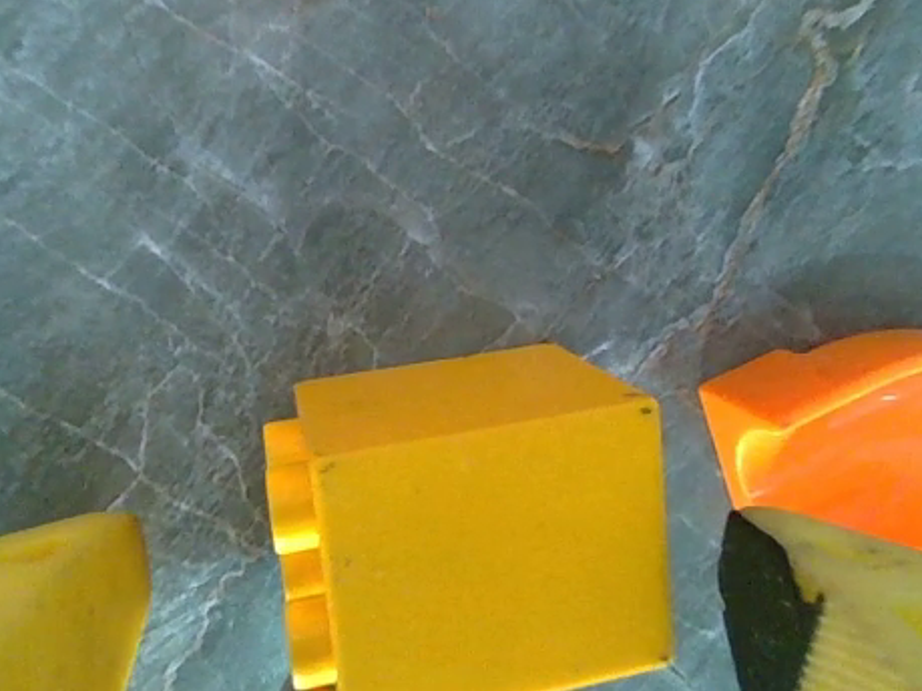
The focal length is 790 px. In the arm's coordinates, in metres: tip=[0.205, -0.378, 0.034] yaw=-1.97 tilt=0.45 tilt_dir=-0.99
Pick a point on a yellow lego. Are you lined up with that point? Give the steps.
Yellow lego: at (467, 529)
Going straight down, the gripper lands at: (426, 551)
Gap right in the image ≈ 0.001 m
Gap up in the image ≈ 0.007 m
Image right, in the arm's axes = (cos(yaw), sin(yaw)) = (cos(-1.97), sin(-1.97)) = (-0.389, -0.921)
Image up, in the arm's axes = (-sin(yaw), cos(yaw)) = (0.921, -0.389)
Move = gap right · image right + gap up · image up = 0.001 · (-0.389, -0.921) + 0.007 · (0.921, -0.389) = (0.006, -0.004) m
Goal = tip + move = (0.205, -0.378) + (0.006, -0.004) = (0.211, -0.382) m
Distance to move = √(0.006² + (-0.004)²) = 0.007 m
Lined up (within 0.02 m)? 0.007 < 0.02, so yes
